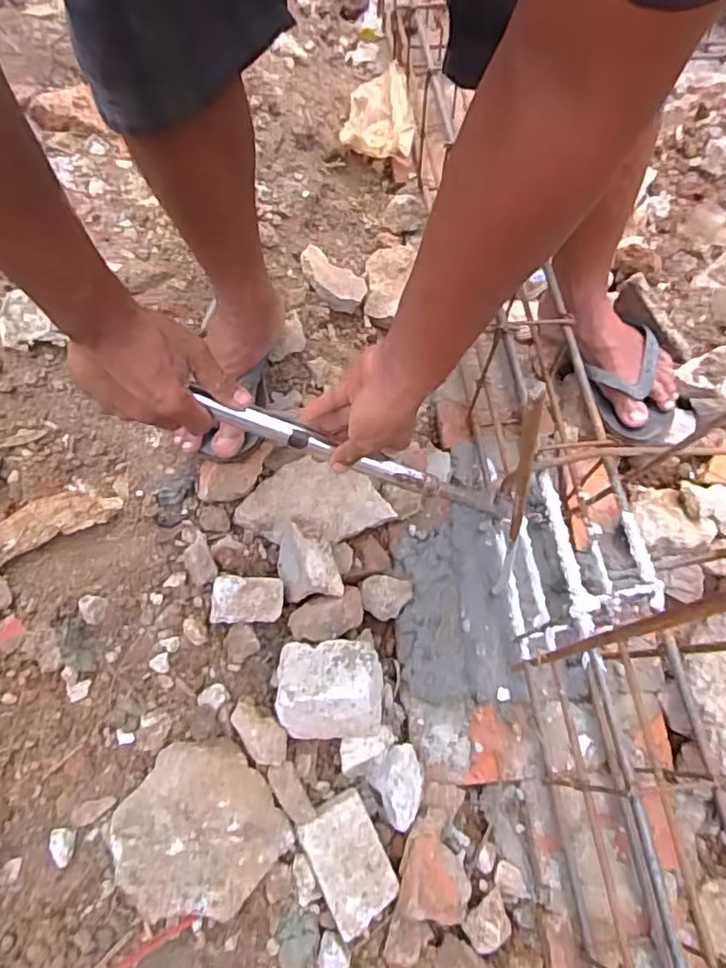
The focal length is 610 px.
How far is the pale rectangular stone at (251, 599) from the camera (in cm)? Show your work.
Edge pixels: (210, 599), (284, 599)
True span ≈ 7.9 cm
Span in the image = 284 - 210 = 74 px
Depth = focal length * true span / span in the image = 610 * 7.9 / 74 = 65.1 cm
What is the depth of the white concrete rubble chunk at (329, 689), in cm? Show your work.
Edge pixels: (276, 689), (382, 689)
True span ≈ 11.0 cm
Span in the image = 382 - 276 = 106 px
Depth = focal length * true span / span in the image = 610 * 11.0 / 106 = 63.3 cm
